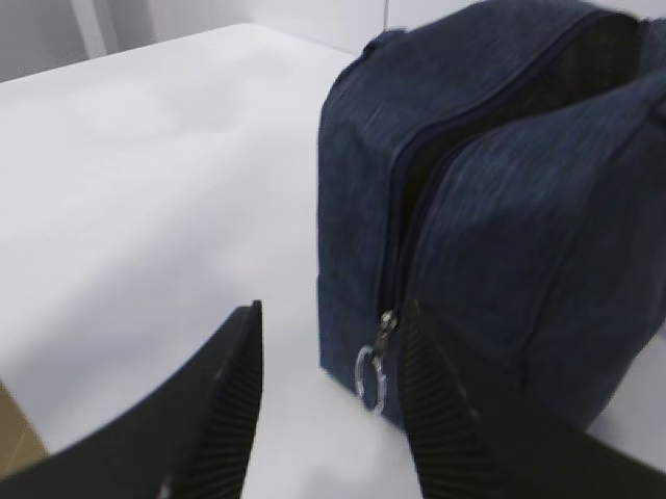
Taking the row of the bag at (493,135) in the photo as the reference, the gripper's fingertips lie below it.
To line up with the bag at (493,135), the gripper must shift right.
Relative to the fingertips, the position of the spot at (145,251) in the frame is higher.
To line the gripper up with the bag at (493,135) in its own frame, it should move 2.4 in to the right and 1.1 in up.
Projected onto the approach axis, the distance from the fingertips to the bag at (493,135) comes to 3.3 in.
